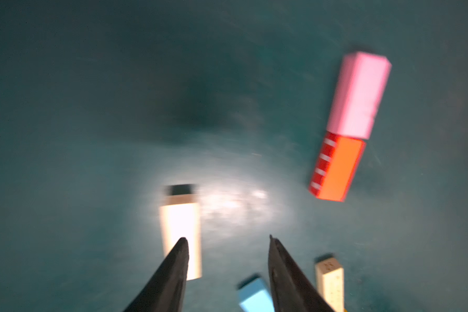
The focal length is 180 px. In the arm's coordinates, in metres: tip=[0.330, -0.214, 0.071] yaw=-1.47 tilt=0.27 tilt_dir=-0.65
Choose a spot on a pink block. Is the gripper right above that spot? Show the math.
Pink block: at (365, 68)
Where the gripper would land: (215, 192)
Offset right in the image ~ 0.115 m
Offset up in the image ~ 0.094 m
Image right, in the arm's axes = (cos(yaw), sin(yaw)) = (cos(-1.47), sin(-1.47)) = (0.101, -0.995)
Image up, in the arm's axes = (-sin(yaw), cos(yaw)) = (0.995, 0.101)
Move = offset right * image right + offset up * image up = 0.115 * (0.101, -0.995) + 0.094 * (0.995, 0.101) = (0.105, -0.105) m
New position = tip + move = (0.330, -0.214) + (0.105, -0.105) = (0.435, -0.319) m
Length of the move = sqrt(0.105**2 + (-0.105)**2) = 0.148 m
Lined up (within 0.02 m)? 0.148 >= 0.02, so no
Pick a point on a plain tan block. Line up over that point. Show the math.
Plain tan block: at (329, 269)
Where the gripper would land: (215, 192)
Offset right in the image ~ 0.122 m
Offset up in the image ~ -0.096 m
Image right, in the arm's axes = (cos(yaw), sin(yaw)) = (cos(-1.47), sin(-1.47)) = (0.101, -0.995)
Image up, in the arm's axes = (-sin(yaw), cos(yaw)) = (0.995, 0.101)
Move = offset right * image right + offset up * image up = 0.122 * (0.101, -0.995) + (-0.096) * (0.995, 0.101) = (-0.083, -0.131) m
New position = tip + move = (0.330, -0.214) + (-0.083, -0.131) = (0.247, -0.345) m
Length of the move = sqrt((-0.083)**2 + (-0.131)**2) = 0.155 m
Lined up before the move (within 0.02 m)? 0.155 >= 0.02, so no
